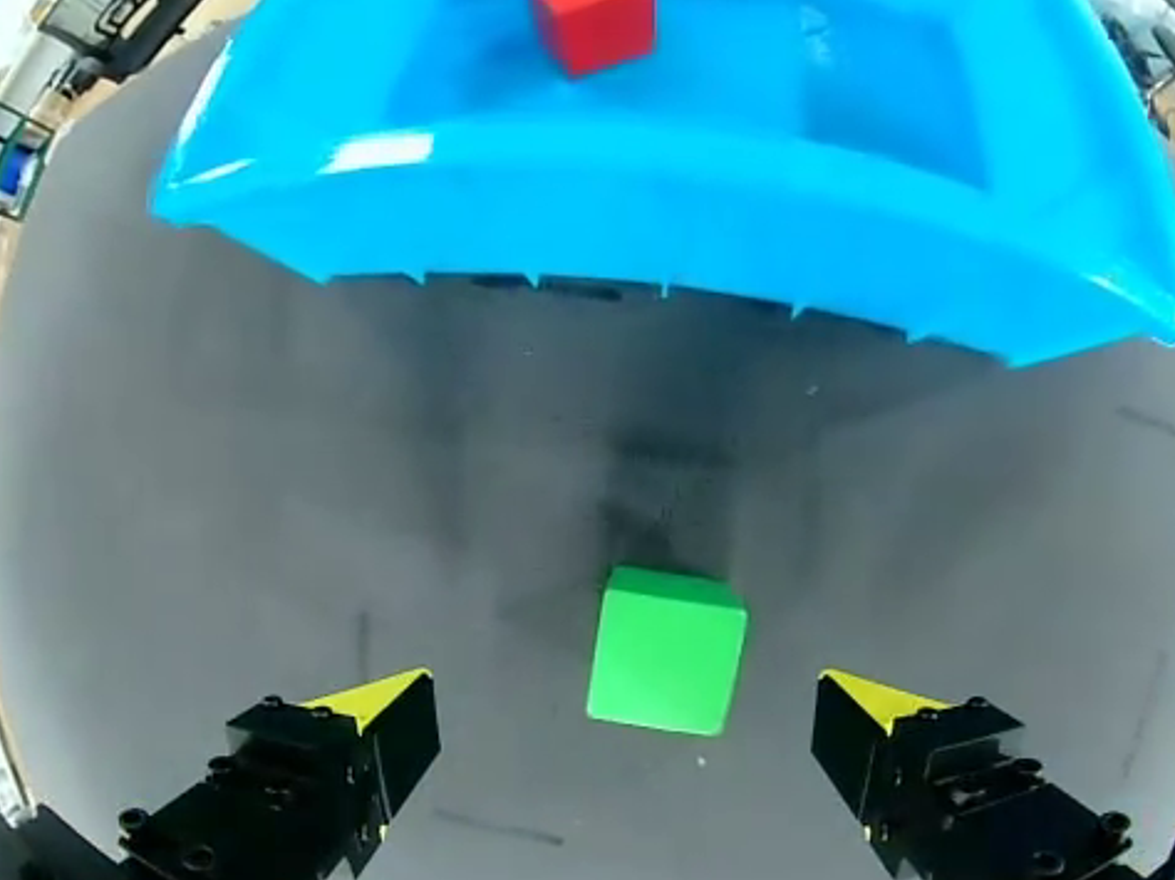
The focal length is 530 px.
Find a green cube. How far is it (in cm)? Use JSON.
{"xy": [668, 650], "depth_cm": 10.2}
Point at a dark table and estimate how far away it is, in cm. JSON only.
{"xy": [202, 489], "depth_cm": 13.9}
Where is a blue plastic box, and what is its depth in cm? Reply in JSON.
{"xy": [623, 244], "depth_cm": 10.2}
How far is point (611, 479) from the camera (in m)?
0.131
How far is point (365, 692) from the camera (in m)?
0.083
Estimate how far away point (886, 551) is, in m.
0.128
